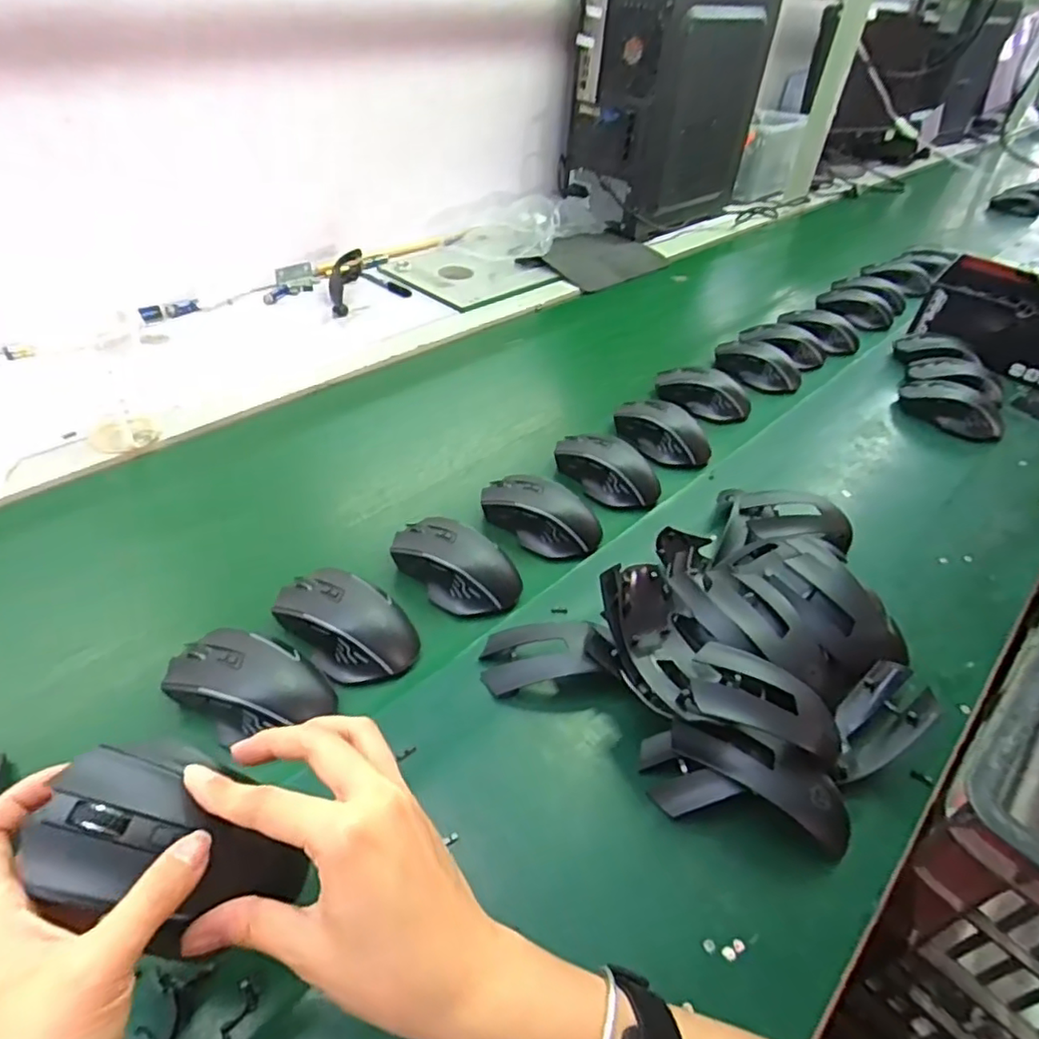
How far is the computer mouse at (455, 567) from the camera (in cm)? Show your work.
Opposite edges: (410, 523), (503, 613)
Real span: about 10.9 cm
Span in pixels = sqrt((503 - 410)^2 + (613 - 523)^2) = 129 px
Focal length: about 640 px
Distance = focal length * real span / span in pixels = 640 * 10.9 / 129 = 54.1 cm
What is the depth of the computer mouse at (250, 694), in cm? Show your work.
Opposite edges: (160, 687), (333, 687)
Real span: about 11.9 cm
Span in pixels = 333 - 160 = 173 px
Distance = focal length * real span / span in pixels = 640 * 11.9 / 173 = 44.0 cm
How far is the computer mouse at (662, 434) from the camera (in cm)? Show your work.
Opposite edges: (625, 404), (706, 465)
Real span: about 11.4 cm
Span in pixels = sqrt((706 - 625)^2 + (465 - 404)^2) = 101 px
Distance = focal length * real span / span in pixels = 640 * 11.4 / 101 = 72.2 cm
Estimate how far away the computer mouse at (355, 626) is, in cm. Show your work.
Opposite edges: (305, 576), (395, 678)
Real span: about 10.4 cm
Span in pixels = sqrt((395 - 305)^2 + (678 - 576)^2) = 136 px
Distance = focal length * real span / span in pixels = 640 * 10.4 / 136 = 48.9 cm
